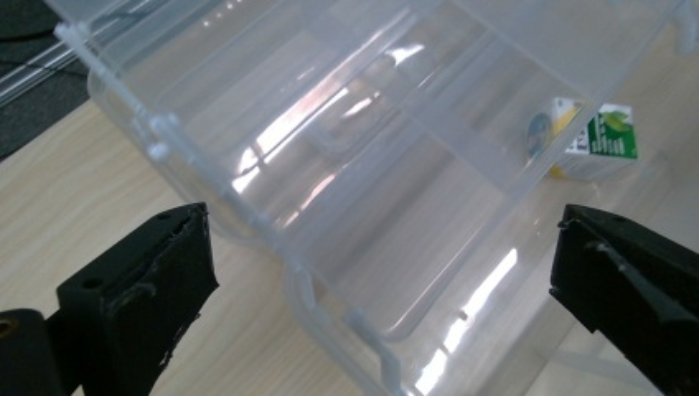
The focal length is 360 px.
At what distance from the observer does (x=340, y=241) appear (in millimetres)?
289

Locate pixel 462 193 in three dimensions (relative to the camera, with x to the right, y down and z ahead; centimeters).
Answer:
(9.6, -0.4, 30.4)

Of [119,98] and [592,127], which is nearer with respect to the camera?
[592,127]

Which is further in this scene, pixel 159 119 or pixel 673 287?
pixel 159 119

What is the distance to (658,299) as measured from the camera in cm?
6.2

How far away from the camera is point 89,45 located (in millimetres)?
333

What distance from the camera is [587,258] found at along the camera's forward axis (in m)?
0.077

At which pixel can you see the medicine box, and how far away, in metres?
[605, 137], 0.268 metres

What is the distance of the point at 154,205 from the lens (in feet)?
0.961

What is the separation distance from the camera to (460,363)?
265 mm

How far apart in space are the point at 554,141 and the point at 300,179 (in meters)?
0.200

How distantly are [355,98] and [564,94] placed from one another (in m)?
0.199

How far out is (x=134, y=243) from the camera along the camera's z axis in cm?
7.1

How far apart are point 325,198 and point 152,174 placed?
14.8 centimetres

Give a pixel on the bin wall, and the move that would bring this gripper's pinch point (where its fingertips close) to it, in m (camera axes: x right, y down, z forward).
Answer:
[248, 198], offset (-0.094, -0.007, 0.183)

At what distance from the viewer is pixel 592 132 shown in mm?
269

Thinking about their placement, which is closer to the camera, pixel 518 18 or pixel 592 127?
pixel 592 127

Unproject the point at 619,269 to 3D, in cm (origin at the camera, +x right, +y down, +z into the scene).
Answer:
(5.2, 1.4, 6.9)

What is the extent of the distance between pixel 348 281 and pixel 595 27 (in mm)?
355
